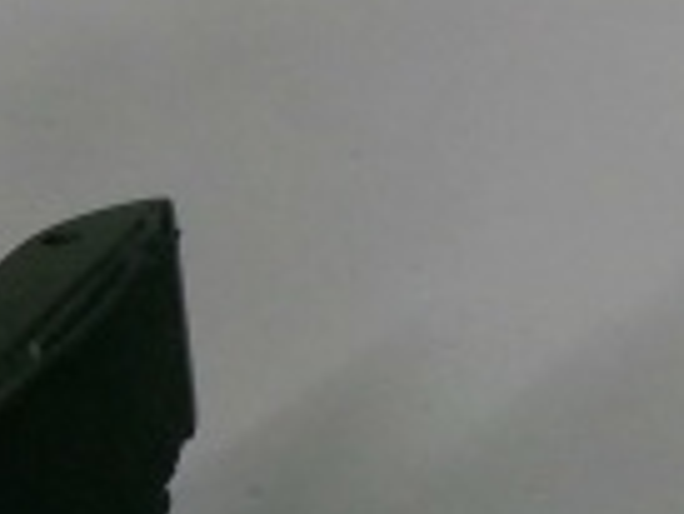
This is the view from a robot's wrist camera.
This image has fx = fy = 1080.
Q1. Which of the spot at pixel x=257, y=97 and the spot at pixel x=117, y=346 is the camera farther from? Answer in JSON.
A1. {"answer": "spot at pixel x=257, y=97"}

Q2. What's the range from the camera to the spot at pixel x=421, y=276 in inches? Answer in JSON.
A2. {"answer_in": 5.3}

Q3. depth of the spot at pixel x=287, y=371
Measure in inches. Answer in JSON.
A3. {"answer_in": 5.1}

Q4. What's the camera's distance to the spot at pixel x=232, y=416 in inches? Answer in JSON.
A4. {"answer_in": 5.0}

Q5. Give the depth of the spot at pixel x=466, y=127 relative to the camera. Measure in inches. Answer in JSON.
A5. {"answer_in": 5.7}

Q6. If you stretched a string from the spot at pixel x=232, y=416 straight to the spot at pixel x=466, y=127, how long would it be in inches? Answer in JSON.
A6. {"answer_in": 1.9}

